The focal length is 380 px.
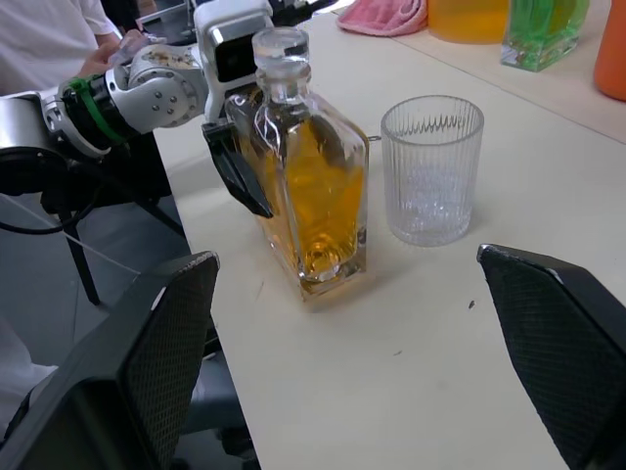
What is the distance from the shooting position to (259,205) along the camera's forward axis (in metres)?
0.229

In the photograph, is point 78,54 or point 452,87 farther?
point 78,54

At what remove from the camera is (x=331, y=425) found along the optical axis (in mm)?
218

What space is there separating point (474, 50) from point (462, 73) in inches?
2.97

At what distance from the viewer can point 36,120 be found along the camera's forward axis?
0.317 m

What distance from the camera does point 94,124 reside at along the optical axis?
31.7 centimetres

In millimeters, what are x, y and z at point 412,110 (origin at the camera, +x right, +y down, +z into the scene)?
(73, -90, 285)

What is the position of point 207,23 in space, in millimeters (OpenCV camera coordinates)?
(-63, -123, 226)

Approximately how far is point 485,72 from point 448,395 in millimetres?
425

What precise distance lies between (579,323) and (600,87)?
17.95 inches

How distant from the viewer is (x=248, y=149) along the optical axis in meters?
0.231

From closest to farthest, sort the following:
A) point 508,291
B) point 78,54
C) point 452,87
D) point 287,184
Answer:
point 508,291 → point 287,184 → point 452,87 → point 78,54

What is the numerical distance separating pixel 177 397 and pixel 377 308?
0.208 meters

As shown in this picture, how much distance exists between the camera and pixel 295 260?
0.803 ft

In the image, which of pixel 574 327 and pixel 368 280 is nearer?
pixel 574 327

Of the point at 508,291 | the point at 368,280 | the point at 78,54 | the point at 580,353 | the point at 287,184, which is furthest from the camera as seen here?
the point at 78,54

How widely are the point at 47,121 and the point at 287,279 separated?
241mm

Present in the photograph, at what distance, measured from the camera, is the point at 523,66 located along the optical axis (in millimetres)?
474

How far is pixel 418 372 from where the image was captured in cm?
23.2

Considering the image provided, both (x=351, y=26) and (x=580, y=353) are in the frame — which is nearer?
(x=580, y=353)

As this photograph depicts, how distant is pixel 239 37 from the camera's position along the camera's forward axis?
23.0 centimetres

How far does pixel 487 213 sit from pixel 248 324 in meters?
0.211

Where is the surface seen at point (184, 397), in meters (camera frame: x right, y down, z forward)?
(-0.027, 0.034, 0.078)
